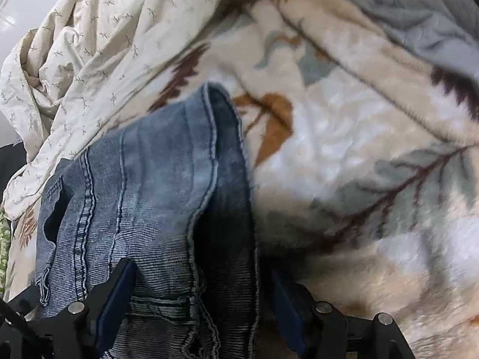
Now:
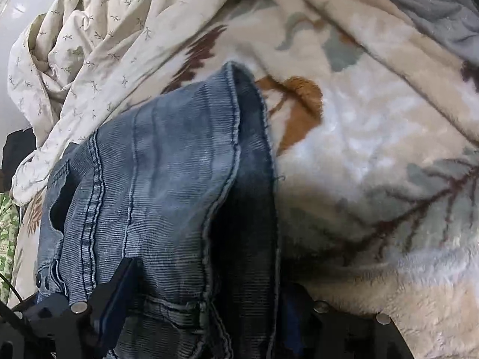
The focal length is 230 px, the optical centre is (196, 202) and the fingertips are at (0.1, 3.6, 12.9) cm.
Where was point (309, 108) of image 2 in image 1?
[282, 121]
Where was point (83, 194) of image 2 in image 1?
[75, 207]
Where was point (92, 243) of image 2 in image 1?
[83, 252]
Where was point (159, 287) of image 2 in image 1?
[149, 287]
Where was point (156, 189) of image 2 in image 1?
[143, 201]
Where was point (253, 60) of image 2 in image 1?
[233, 77]
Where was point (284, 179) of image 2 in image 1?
[260, 187]
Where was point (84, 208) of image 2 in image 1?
[76, 220]
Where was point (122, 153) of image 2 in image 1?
[111, 169]
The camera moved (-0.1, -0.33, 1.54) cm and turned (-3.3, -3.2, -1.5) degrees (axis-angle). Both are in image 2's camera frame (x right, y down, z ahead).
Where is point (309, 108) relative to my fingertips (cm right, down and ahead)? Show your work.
Match in image 1: (282, 121)
Lens distortion: too large to triangulate
Depth by eye ≈ 11.4 cm
Right of the camera ≈ 6.5 cm
Down from the camera ≈ -5.5 cm
Offset = (right, down, depth) - fingertips = (6.5, -5.5, 11.4) - (0.1, 3.6, 12.9) = (6.4, -9.1, -1.5) cm
Would closing now pinch that exact spot? no
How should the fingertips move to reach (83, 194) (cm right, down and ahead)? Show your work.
Match in image 1: (75, 207)
Lens distortion: too large to triangulate
Depth by eye ≈ 15.7 cm
Right of the camera ≈ -8.5 cm
Down from the camera ≈ -0.6 cm
Offset = (right, down, depth) - fingertips = (-8.5, -0.6, 15.7) - (0.1, 3.6, 12.9) = (-8.6, -4.2, 2.8) cm
Would closing now pinch that exact spot? no
